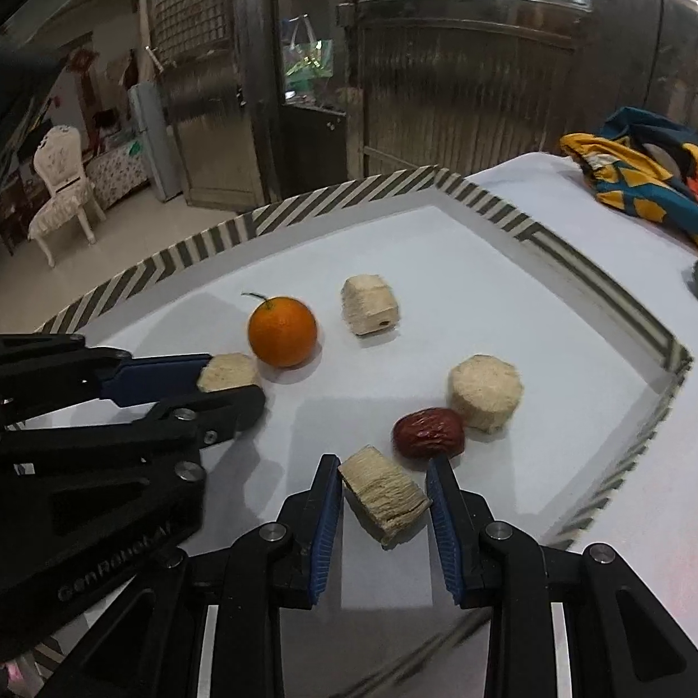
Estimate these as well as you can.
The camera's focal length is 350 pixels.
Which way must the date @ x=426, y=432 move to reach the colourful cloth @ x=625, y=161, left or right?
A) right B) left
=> A) right
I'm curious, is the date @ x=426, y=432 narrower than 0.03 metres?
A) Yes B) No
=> A) Yes
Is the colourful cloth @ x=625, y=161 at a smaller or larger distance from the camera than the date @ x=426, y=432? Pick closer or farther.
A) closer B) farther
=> B) farther
